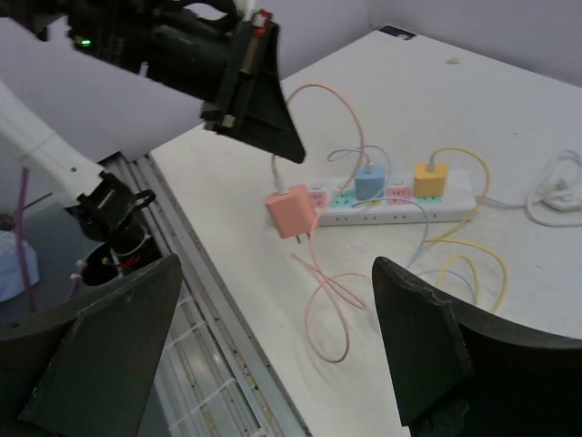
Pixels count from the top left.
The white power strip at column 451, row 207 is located 412 mm from the end effector's fingertips.
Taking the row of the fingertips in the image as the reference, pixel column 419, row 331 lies below it.
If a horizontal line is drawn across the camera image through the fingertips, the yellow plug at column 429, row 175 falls above it.
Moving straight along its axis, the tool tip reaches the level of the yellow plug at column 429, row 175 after 273 mm.
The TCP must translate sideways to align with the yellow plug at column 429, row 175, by 191 mm right.
